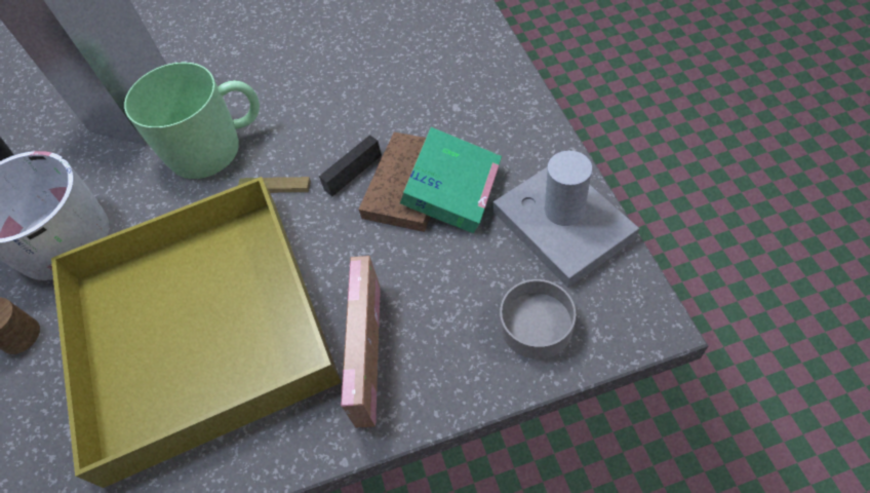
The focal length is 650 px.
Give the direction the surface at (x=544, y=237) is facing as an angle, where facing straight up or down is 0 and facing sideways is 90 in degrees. 0
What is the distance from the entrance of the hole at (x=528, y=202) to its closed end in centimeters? 0.3
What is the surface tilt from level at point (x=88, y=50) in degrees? 90
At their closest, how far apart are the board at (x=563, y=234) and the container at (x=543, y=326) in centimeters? 1.6
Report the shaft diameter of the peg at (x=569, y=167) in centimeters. 3.7
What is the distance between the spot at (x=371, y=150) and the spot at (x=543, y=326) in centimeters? 25.1
